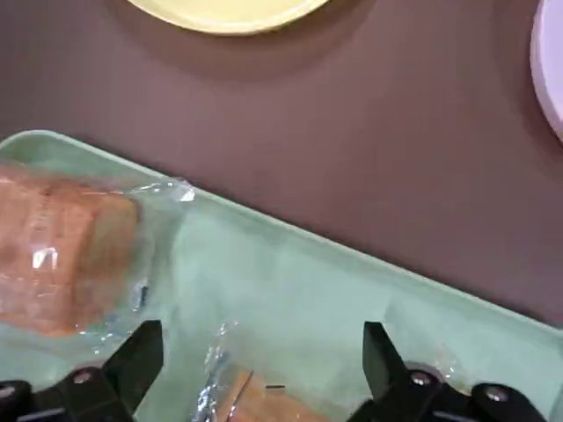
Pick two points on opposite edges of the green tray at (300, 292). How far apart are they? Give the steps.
Physical span ~ 20.4 cm
Edges: (149, 305), (494, 305)
Apparent span = 494 - 149 = 345 px
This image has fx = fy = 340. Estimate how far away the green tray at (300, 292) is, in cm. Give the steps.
Distance from the camera = focal length * physical span / apparent span = 340 * 20.4 / 345 = 20.1 cm
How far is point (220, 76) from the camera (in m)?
0.205
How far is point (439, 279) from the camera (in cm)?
20.7
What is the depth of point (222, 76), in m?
0.205
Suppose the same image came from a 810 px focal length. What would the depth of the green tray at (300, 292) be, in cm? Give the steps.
Distance from the camera = focal length * physical span / apparent span = 810 * 20.4 / 345 = 47.9 cm
